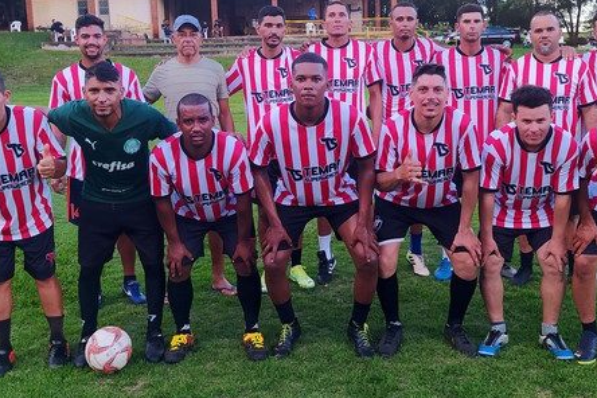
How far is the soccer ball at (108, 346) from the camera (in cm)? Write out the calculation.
Edges: (84, 349), (132, 349)
Real span ≈ 29.7 cm
Span in the image = 132 - 84 = 48 px
Focal length ≈ 660 px
Distance from the camera = focal length × real span / span in the image = 660 × 29.7 / 48 = 408.4 cm
